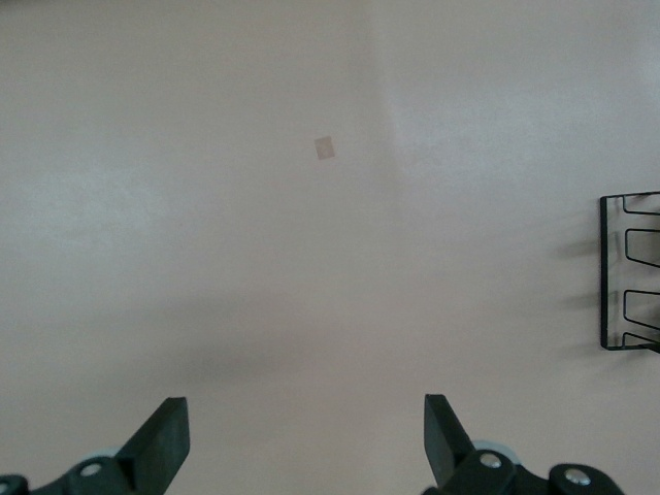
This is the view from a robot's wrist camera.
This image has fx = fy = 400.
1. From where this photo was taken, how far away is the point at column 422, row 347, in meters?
0.591 m.
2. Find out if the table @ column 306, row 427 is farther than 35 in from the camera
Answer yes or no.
No.
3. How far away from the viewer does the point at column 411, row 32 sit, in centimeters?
55.2 cm.
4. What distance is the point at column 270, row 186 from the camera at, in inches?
22.6 in.
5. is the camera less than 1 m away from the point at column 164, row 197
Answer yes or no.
Yes.
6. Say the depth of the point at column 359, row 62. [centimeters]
55.6 cm.
